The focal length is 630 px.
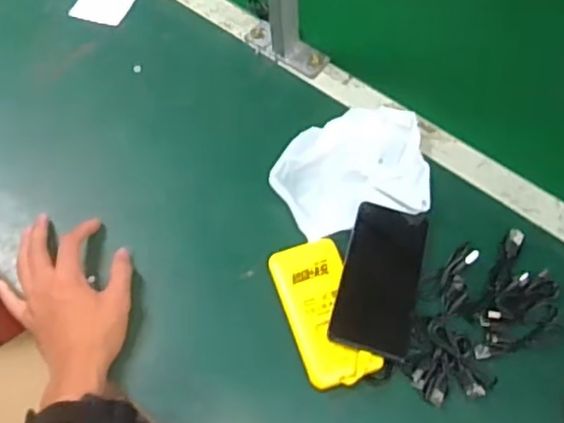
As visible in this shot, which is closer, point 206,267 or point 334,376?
point 334,376

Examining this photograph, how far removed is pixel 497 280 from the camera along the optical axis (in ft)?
1.962

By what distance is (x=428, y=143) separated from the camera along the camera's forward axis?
693 mm

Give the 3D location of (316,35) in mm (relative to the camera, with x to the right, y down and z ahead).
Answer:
(69, -346, 1246)

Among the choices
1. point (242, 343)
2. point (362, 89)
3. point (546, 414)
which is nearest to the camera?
point (546, 414)

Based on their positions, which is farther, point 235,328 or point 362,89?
point 362,89

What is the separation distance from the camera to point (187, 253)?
0.639 metres

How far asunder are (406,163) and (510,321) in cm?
19.2

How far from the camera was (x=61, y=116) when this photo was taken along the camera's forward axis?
2.390 feet

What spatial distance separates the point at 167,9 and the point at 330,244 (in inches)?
15.21

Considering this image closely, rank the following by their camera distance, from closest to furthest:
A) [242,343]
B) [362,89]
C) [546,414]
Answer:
[546,414]
[242,343]
[362,89]

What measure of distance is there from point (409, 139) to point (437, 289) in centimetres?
16.7

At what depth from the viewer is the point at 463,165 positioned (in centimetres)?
67.4

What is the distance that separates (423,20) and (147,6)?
1.711ft

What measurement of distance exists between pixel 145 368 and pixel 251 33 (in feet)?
1.363

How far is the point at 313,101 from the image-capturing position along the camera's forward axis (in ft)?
2.333

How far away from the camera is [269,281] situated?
614 mm

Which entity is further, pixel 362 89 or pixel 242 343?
pixel 362 89

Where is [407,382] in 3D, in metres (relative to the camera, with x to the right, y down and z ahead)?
(0.111, 0.151, 0.561)

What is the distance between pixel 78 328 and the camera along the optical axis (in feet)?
1.831

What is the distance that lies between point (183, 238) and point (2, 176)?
8.50 inches

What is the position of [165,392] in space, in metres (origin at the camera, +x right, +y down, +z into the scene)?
(-0.106, 0.165, 0.578)

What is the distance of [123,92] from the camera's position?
29.24 inches
